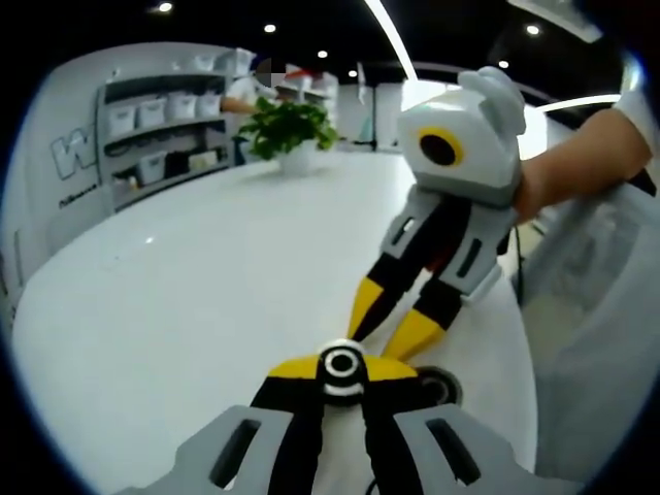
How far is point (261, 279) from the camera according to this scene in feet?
0.725

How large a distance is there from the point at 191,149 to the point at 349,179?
2.479 metres

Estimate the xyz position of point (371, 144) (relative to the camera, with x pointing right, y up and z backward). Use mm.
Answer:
(332, 1024, -1865)

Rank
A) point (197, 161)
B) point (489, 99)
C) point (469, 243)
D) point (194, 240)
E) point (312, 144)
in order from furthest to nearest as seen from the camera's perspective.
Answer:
1. point (197, 161)
2. point (312, 144)
3. point (194, 240)
4. point (469, 243)
5. point (489, 99)

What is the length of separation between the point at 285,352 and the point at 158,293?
0.177m

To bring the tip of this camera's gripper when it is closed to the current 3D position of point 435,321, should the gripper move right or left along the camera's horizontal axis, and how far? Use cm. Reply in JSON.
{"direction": "right", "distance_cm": 5.1}

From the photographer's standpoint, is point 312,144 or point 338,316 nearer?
point 338,316

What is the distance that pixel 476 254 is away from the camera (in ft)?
0.367

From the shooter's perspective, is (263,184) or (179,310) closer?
(179,310)

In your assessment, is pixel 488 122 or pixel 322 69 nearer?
pixel 488 122

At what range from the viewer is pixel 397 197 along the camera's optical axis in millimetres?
494

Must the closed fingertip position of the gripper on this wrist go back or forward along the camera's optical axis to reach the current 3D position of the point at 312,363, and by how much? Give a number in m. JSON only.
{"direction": "back", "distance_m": 0.022}

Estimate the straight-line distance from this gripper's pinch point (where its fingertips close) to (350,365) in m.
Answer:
0.010

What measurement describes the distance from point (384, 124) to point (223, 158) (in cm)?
374.2

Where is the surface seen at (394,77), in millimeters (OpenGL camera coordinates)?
(1363, 4137, -3797)

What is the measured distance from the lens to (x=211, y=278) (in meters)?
0.220

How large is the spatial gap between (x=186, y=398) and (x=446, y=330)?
0.577 feet

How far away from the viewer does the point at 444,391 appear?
0.096 metres

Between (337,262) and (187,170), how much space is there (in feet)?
7.381

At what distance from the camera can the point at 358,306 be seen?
147 millimetres

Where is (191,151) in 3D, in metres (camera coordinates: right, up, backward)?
(-1.762, 1.248, -2.021)

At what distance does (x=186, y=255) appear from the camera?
265mm

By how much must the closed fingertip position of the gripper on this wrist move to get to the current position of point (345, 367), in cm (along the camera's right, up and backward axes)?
(0.2, -0.9, -0.2)

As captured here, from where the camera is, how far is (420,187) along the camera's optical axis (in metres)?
0.155

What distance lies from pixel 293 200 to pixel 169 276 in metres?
0.309

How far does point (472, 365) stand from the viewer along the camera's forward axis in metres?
0.127

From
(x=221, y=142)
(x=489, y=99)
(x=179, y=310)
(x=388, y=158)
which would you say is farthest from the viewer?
(x=221, y=142)
